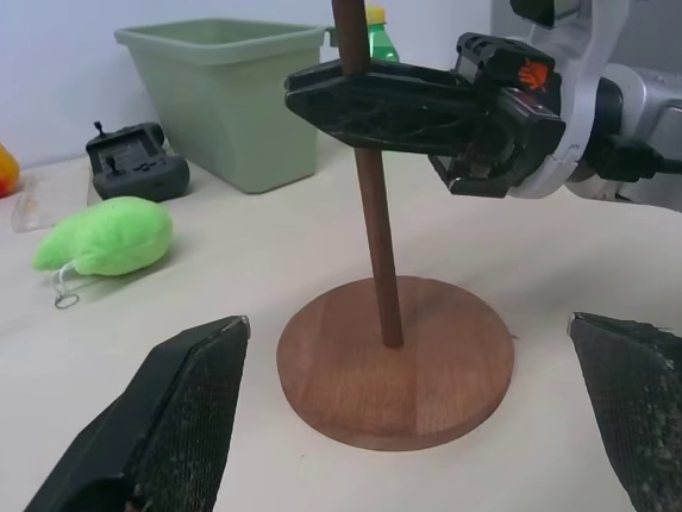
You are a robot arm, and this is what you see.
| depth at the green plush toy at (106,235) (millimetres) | 345 |
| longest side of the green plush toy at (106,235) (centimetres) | 9 |
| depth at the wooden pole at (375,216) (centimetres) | 22 |
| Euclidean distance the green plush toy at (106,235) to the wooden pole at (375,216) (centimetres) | 24 |
